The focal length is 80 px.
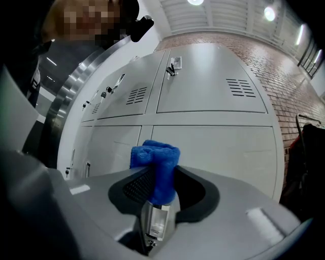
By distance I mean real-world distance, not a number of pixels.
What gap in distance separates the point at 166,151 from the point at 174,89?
0.153 m

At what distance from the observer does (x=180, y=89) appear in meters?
0.175

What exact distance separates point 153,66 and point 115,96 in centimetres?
20.2

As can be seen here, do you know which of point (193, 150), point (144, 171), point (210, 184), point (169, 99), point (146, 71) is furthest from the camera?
point (146, 71)

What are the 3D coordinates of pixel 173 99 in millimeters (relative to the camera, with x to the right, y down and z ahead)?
(23, -68, 171)

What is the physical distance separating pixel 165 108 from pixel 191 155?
0.109 meters

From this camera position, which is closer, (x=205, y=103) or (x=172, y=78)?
(x=205, y=103)

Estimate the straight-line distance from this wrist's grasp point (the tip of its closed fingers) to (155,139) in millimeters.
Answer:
54

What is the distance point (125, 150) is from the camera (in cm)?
16.4

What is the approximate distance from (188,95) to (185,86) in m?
0.033

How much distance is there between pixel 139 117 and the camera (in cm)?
18.4

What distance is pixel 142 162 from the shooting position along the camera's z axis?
9.8 cm

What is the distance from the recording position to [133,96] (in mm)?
229

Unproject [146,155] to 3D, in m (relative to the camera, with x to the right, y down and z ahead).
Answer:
(-0.024, 0.036, 0.101)

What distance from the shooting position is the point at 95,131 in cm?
24.9

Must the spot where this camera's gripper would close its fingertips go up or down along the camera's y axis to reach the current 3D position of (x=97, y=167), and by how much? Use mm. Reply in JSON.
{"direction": "down", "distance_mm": 68}

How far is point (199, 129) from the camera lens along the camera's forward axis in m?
0.127

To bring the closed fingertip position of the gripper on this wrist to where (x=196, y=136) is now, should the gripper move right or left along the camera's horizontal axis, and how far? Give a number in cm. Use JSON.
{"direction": "right", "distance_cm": 6.4}

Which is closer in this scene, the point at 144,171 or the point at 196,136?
the point at 144,171

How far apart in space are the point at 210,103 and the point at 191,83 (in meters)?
0.077

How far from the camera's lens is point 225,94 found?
0.132m

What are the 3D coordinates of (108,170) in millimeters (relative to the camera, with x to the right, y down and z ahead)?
(-147, 111, 163)

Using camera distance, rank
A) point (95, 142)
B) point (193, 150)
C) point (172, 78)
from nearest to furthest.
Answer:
1. point (193, 150)
2. point (172, 78)
3. point (95, 142)

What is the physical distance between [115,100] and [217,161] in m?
0.365

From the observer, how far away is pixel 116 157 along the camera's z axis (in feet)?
0.547

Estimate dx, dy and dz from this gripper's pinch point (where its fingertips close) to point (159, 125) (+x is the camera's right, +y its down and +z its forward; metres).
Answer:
(-0.002, -0.059, 0.052)

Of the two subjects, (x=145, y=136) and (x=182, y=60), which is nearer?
(x=145, y=136)
